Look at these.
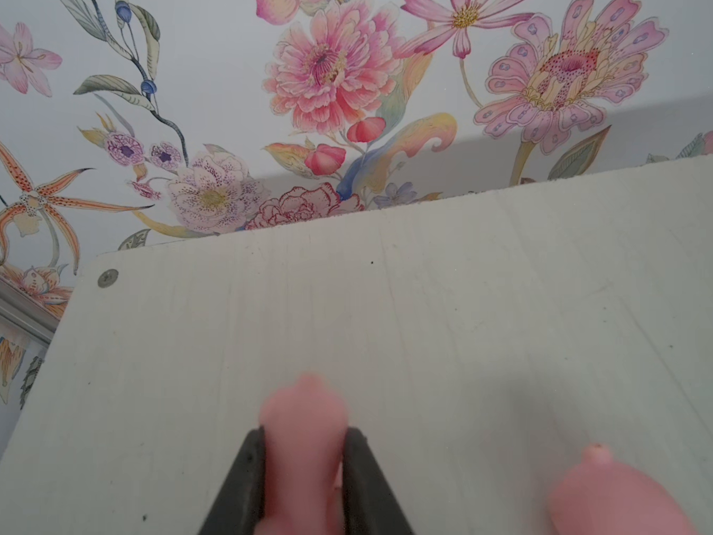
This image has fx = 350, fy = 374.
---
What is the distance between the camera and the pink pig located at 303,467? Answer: In camera coordinates, the pink pig located at 303,467 has a depth of 8.8cm.
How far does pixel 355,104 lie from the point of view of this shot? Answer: By my estimate, pixel 355,104 is 33.2cm from the camera.
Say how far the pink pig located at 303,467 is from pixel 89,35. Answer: The pink pig located at 303,467 and pixel 89,35 sit about 33.3cm from each other.
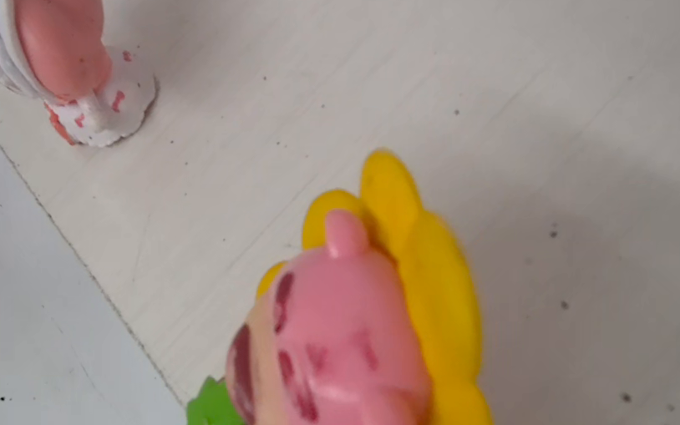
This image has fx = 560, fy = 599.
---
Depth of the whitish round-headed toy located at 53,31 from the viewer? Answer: The whitish round-headed toy located at 53,31 appears at a camera distance of 13.5cm.
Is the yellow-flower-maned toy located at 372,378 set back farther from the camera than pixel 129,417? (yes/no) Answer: no
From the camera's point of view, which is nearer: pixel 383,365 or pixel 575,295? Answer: The nearer to the camera, of pixel 383,365 and pixel 575,295, is pixel 383,365.
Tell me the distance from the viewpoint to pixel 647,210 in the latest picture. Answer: The depth of pixel 647,210 in the latest picture is 12.7cm.
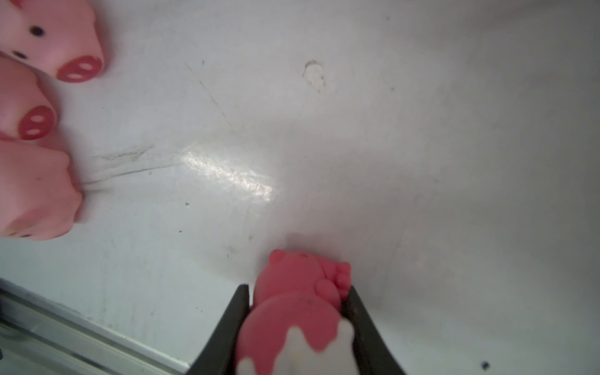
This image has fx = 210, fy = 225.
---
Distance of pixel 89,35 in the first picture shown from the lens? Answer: The depth of pixel 89,35 in the first picture shown is 24.5cm.
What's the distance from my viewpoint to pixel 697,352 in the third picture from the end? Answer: The image puts pixel 697,352 in the third picture from the end at a depth of 14.6cm.
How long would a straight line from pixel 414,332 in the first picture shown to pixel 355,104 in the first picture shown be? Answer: Straight-line distance, pixel 414,332 in the first picture shown to pixel 355,104 in the first picture shown: 24.6cm.
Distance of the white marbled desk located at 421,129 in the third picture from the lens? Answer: By my estimate, the white marbled desk located at 421,129 in the third picture is 7.9cm from the camera.
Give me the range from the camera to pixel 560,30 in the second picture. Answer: Measured from the camera, pixel 560,30 in the second picture is 15.4cm away.
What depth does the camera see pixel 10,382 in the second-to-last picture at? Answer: The scene depth at pixel 10,382 in the second-to-last picture is 21.8cm.
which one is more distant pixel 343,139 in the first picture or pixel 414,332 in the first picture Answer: Seen from the camera, of pixel 343,139 in the first picture and pixel 414,332 in the first picture the further one is pixel 343,139 in the first picture.
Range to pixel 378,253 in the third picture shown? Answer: Pixel 378,253 in the third picture shown is at a depth of 9.5cm.
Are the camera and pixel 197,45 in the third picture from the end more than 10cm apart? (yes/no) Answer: yes
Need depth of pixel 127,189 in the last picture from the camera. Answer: The image puts pixel 127,189 in the last picture at a depth of 10.6cm.
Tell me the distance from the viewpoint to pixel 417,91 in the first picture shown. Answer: The depth of pixel 417,91 in the first picture shown is 33.3cm.
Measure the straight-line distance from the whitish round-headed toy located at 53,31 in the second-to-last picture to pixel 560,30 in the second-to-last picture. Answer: The straight-line distance between the whitish round-headed toy located at 53,31 in the second-to-last picture and pixel 560,30 in the second-to-last picture is 12.4cm.
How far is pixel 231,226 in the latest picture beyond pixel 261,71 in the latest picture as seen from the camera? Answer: From the viewpoint, pixel 231,226 in the latest picture is farther than pixel 261,71 in the latest picture by approximately 2.1cm.
